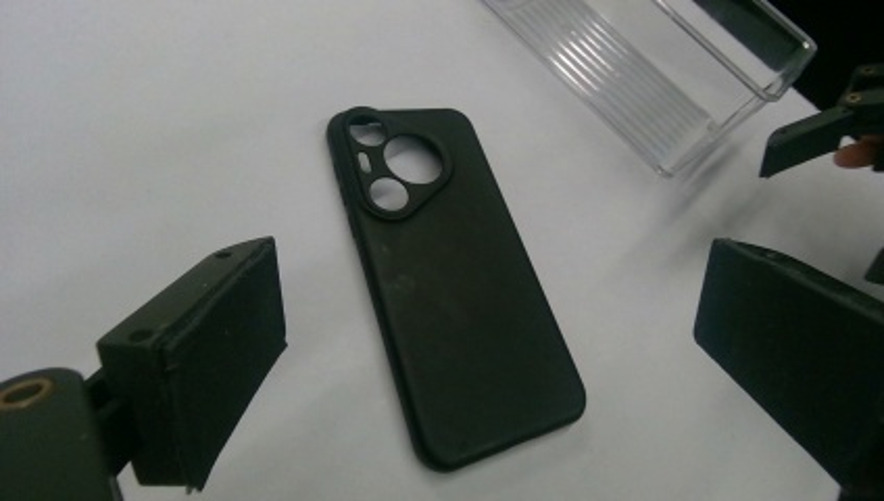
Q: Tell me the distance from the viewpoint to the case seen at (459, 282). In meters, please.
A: Roughly 0.195 meters
